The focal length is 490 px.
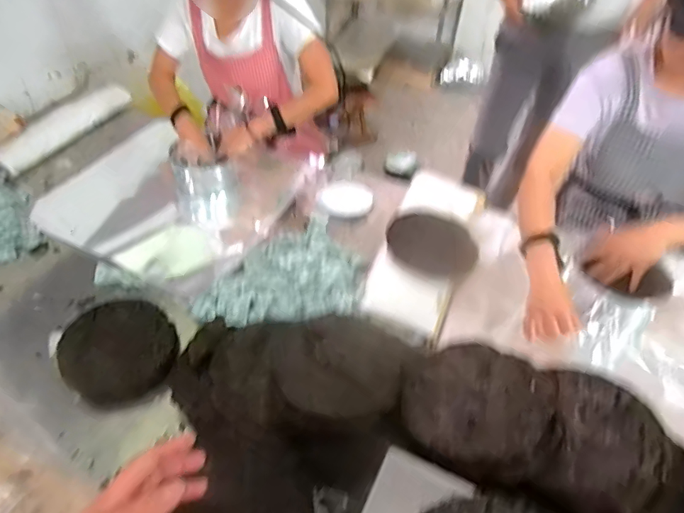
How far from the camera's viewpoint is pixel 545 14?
1.368 metres

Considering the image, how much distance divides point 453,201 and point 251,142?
21.92 inches

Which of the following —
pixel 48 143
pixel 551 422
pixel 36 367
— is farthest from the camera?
pixel 48 143

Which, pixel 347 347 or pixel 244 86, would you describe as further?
pixel 244 86

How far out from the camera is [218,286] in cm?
103.8

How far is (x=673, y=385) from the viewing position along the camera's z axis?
39.01 inches

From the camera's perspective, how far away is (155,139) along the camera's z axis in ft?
4.838

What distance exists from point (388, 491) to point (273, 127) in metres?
0.973

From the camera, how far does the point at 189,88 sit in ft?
4.620

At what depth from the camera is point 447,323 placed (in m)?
1.049

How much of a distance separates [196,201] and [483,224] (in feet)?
2.494

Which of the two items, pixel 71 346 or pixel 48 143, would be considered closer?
pixel 71 346

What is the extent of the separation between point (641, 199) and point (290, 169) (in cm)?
90.0

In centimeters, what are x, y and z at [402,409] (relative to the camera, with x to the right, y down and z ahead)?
(8.9, 22.8, 73.7)

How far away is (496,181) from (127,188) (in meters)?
1.379

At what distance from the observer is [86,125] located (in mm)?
1507

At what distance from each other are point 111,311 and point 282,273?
1.144 feet

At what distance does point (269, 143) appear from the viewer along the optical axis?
1387 mm

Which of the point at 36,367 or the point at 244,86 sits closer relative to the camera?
the point at 36,367

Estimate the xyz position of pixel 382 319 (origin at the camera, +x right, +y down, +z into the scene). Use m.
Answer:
(0.080, 0.129, 1.012)

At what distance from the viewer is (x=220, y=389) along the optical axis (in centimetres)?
79.2

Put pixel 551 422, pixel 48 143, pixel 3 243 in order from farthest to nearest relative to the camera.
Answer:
pixel 48 143 → pixel 3 243 → pixel 551 422

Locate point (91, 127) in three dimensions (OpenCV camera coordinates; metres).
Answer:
(-0.811, -0.415, 1.511)
